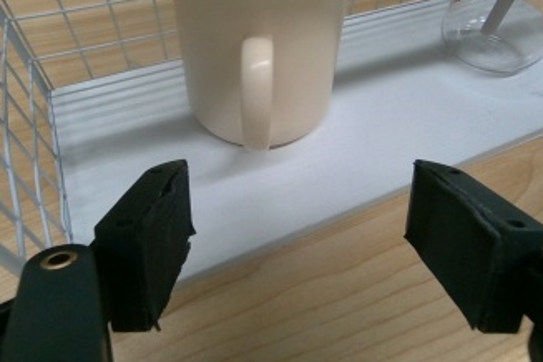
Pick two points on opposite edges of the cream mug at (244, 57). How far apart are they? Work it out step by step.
Actual size ~ 7.5 cm
Edges: (181, 57), (334, 57)
Size in the image = 334 - 181 = 153 px
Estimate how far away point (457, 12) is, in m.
0.24
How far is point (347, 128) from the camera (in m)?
0.22
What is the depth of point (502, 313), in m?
0.07
